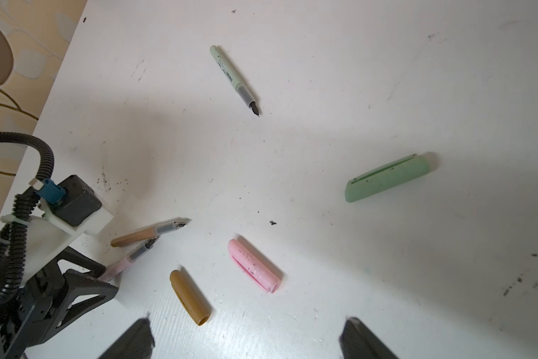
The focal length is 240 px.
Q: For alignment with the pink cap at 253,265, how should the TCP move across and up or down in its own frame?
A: Go 0.7 centimeters right and 5.5 centimeters down.
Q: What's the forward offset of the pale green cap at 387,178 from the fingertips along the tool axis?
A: 10.5 centimeters along the approach axis.
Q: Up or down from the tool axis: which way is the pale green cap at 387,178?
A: It's up.
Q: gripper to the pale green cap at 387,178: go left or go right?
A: Should be right.
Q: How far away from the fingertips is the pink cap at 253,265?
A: Distance is 11.4 centimeters.
